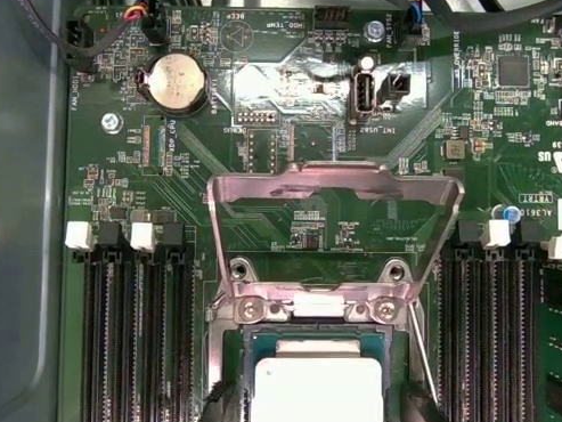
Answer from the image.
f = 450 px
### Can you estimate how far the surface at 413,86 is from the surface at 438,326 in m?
The surface at 438,326 and the surface at 413,86 are 0.087 m apart.

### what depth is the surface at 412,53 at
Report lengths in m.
From the viewpoint of this photo, the surface at 412,53 is 0.165 m away.

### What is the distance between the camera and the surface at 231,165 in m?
Relative to the camera, the surface at 231,165 sits at a depth of 0.163 m.

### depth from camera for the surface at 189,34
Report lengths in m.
Relative to the camera, the surface at 189,34 sits at a depth of 0.165 m.

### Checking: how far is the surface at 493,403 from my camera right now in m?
The surface at 493,403 lies at roughly 0.156 m from the camera.

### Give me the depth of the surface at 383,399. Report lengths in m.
The picture puts the surface at 383,399 at a depth of 0.156 m.

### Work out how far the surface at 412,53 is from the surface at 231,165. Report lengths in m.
The distance separating the surface at 412,53 and the surface at 231,165 is roughly 0.078 m.

